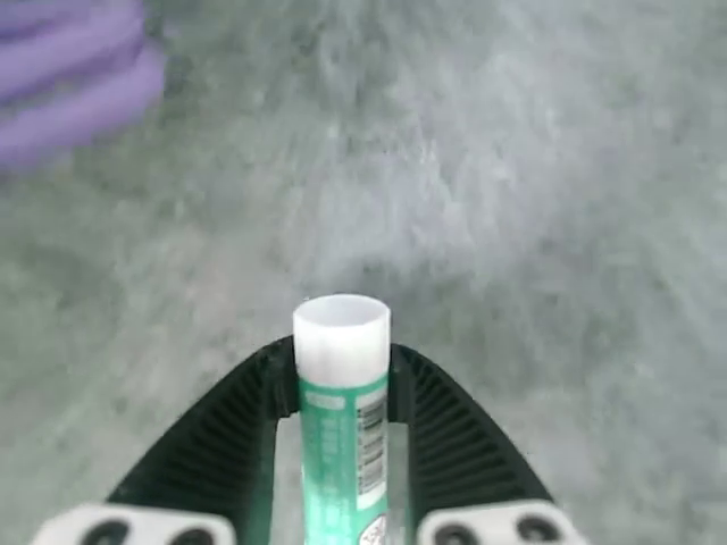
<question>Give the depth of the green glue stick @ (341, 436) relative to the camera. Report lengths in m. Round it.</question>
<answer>The camera is 0.11 m from the green glue stick @ (341, 436).</answer>
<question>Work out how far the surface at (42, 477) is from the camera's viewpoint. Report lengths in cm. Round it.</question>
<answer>Around 14 cm.</answer>
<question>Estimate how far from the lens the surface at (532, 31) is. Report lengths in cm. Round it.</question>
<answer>Roughly 11 cm from the viewpoint.</answer>
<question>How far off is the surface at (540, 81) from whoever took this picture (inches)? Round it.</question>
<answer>Estimated at 5 in.</answer>
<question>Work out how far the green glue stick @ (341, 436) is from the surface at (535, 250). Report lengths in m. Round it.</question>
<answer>approx 0.07 m</answer>
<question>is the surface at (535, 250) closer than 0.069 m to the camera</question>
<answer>Nope</answer>
